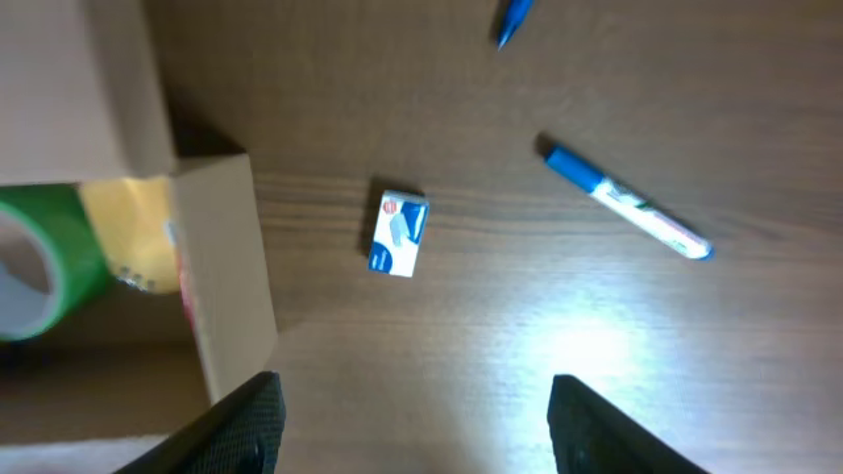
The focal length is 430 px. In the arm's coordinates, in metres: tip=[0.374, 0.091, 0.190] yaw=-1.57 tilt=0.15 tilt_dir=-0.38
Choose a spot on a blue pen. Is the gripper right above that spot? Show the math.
Blue pen: at (510, 20)
Where the gripper would land: (403, 206)
Error right in the image ~ 0.063 m
Error up in the image ~ 0.110 m
Image right, in the arm's axes = (cos(yaw), sin(yaw)) = (cos(-1.57), sin(-1.57)) = (0.001, -1.000)
Image up, in the arm's axes = (-sin(yaw), cos(yaw)) = (1.000, 0.001)
Move = error right * image right + error up * image up = 0.063 * (0.001, -1.000) + 0.110 * (1.000, 0.001) = (0.110, -0.063) m
Goal = tip + move = (0.374, 0.091) + (0.110, -0.063) = (0.484, 0.028) m
Distance to move = sqrt(0.110**2 + (-0.063)**2) = 0.127 m
Lined up (within 0.02 m)? 0.127 >= 0.02, so no
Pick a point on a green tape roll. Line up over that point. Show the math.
Green tape roll: at (45, 229)
Where the gripper would land: (403, 206)
Error right in the image ~ -0.200 m
Error up in the image ~ -0.005 m
Image right, in the arm's axes = (cos(yaw), sin(yaw)) = (cos(-1.57), sin(-1.57)) = (0.001, -1.000)
Image up, in the arm's axes = (-sin(yaw), cos(yaw)) = (1.000, 0.001)
Move = error right * image right + error up * image up = -0.200 * (0.001, -1.000) + (-0.005) * (1.000, 0.001) = (-0.005, 0.200) m
Goal = tip + move = (0.374, 0.091) + (-0.005, 0.200) = (0.369, 0.291) m
Distance to move = sqrt((-0.005)**2 + 0.200**2) = 0.200 m
Lined up before the move (within 0.02 m)? 0.200 >= 0.02, so no
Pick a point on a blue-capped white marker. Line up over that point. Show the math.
Blue-capped white marker: at (567, 163)
Where the gripper would land: (403, 206)
Error right in the image ~ 0.104 m
Error up in the image ~ 0.027 m
Image right, in the arm's axes = (cos(yaw), sin(yaw)) = (cos(-1.57), sin(-1.57)) = (0.001, -1.000)
Image up, in the arm's axes = (-sin(yaw), cos(yaw)) = (1.000, 0.001)
Move = error right * image right + error up * image up = 0.104 * (0.001, -1.000) + 0.027 * (1.000, 0.001) = (0.027, -0.104) m
Goal = tip + move = (0.374, 0.091) + (0.027, -0.104) = (0.401, -0.013) m
Distance to move = sqrt(0.027**2 + (-0.104)**2) = 0.107 m
Lined up before the move (within 0.02 m)? 0.107 >= 0.02, so no
